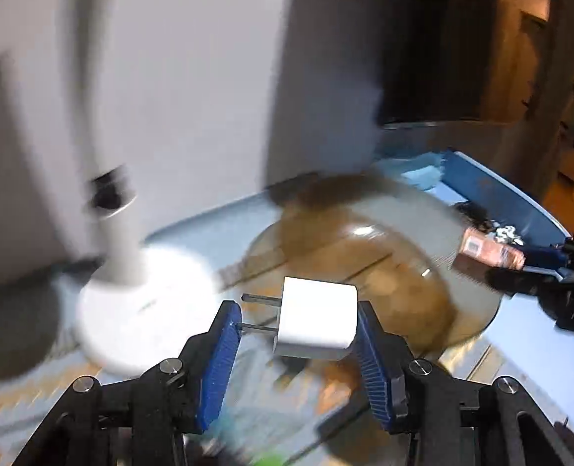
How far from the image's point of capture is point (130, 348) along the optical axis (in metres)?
0.240

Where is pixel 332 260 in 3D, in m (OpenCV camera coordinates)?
(0.058, 0.034, 0.382)

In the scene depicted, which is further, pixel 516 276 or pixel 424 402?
pixel 516 276

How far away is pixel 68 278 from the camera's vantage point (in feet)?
0.973

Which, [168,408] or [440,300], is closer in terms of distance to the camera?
[168,408]

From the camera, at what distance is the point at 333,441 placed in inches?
8.51

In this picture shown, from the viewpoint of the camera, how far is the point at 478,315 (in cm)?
27.4

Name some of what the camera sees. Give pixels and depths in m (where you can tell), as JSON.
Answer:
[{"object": "patterned table mat", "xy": [0, 405]}, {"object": "brown glass bowl", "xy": [362, 256]}, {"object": "white plug adapter", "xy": [317, 318], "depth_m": 0.106}, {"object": "white desk lamp", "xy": [139, 296], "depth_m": 0.284}]

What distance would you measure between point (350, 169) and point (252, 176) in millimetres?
201

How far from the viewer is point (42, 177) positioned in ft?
0.762

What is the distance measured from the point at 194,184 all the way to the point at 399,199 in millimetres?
286

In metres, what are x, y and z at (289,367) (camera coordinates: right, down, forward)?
(0.002, 0.127, 0.270)

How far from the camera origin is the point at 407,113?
1.117ft

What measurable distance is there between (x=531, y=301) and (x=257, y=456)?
447 millimetres

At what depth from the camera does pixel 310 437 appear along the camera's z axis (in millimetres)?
218

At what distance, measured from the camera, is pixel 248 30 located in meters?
0.272

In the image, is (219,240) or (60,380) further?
(219,240)

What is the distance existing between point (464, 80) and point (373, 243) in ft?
0.986
